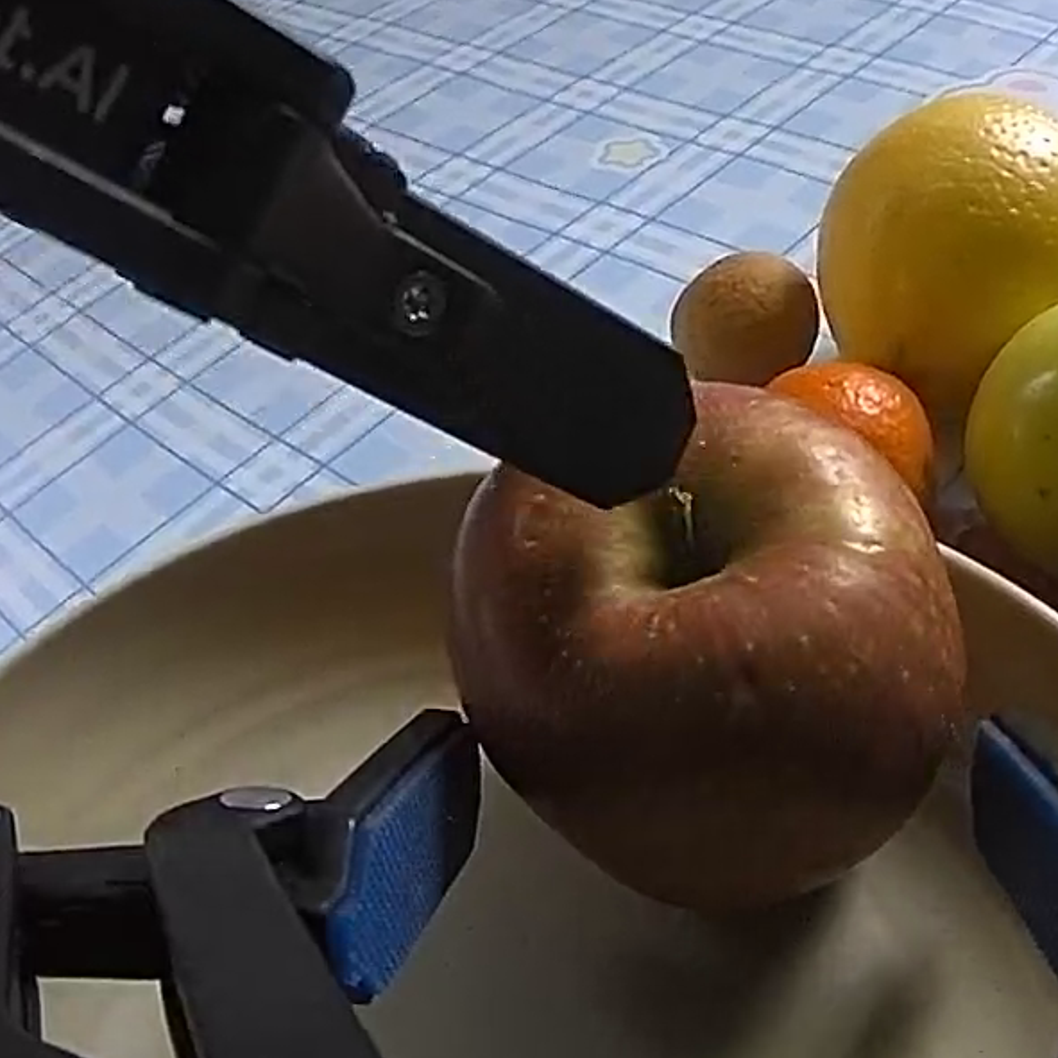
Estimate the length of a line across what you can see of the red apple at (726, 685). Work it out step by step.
Real span ≈ 4.4 cm
Endpoints: (645, 497), (814, 888)
Apparent span = √((814 − 645)² + (888 − 497)²) = 426 px
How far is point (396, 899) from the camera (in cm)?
10.0
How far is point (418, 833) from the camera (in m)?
0.108
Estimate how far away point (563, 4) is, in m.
0.422
